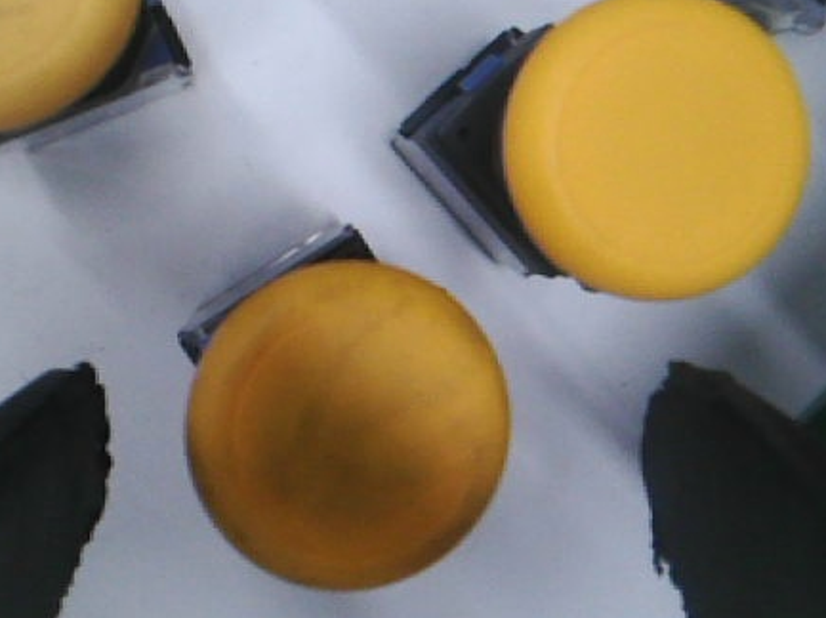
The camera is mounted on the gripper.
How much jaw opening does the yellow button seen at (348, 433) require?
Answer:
I'd say 3.8cm.
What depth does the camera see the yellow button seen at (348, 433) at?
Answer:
Maybe 10.7cm.
